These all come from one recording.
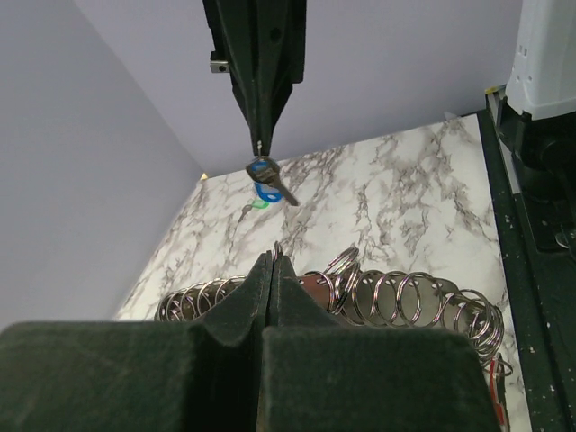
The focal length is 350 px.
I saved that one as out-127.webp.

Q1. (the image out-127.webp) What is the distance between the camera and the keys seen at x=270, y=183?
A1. 26.8cm

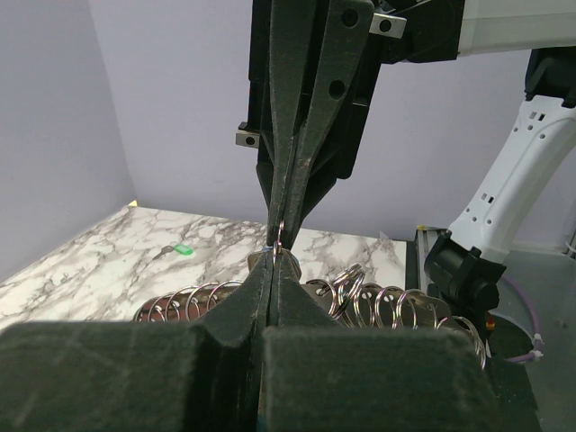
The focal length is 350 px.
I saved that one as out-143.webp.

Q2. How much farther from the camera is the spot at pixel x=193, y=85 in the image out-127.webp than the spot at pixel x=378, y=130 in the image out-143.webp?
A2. 12.5cm

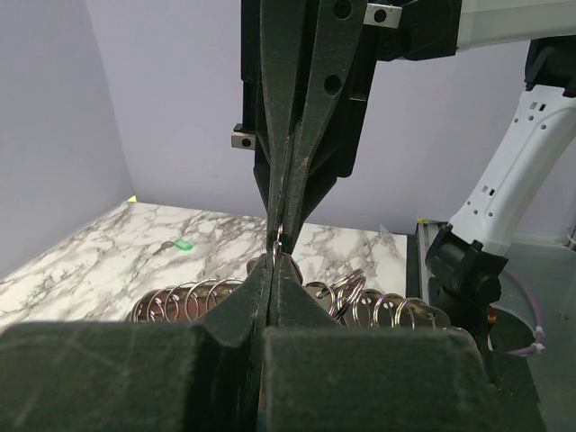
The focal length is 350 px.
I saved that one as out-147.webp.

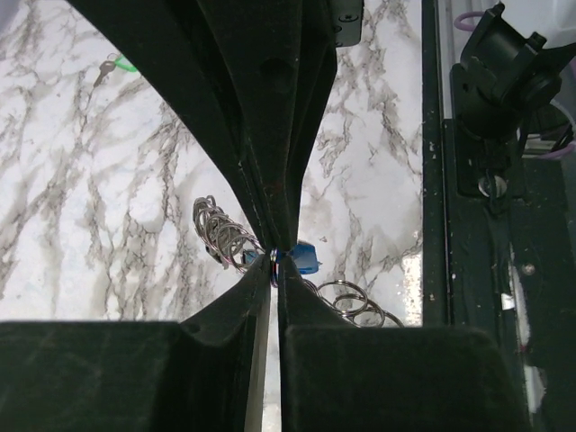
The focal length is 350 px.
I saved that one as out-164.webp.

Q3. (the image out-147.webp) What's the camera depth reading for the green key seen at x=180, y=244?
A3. 73.2cm

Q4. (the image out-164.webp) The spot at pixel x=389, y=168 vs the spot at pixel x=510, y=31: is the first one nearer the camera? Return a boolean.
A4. false

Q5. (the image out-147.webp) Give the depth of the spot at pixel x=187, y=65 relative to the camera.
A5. 76.0cm

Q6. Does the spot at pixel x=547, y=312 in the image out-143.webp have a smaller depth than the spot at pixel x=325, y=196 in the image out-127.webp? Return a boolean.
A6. true

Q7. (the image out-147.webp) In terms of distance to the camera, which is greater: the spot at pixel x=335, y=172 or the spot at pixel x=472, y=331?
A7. the spot at pixel x=472, y=331

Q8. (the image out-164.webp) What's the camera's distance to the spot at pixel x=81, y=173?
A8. 47.0cm

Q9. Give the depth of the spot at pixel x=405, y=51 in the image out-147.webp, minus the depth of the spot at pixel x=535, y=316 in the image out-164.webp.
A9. -8.9cm

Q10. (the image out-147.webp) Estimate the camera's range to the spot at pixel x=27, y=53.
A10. 64.1cm

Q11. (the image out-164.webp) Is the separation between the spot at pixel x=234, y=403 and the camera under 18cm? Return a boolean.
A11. true

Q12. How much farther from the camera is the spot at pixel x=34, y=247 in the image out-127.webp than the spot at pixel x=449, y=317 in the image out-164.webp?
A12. 26.5cm

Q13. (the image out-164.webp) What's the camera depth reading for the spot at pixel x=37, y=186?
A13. 46.9cm

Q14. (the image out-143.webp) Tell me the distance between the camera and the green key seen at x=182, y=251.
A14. 72.9cm

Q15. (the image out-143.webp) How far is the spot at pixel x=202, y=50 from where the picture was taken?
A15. 74.1cm

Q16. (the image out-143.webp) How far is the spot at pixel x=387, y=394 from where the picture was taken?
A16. 3.0cm

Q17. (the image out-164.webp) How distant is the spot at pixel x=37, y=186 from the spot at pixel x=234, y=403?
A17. 52.1cm

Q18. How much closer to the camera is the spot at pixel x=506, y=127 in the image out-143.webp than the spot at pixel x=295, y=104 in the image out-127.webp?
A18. 15.6cm

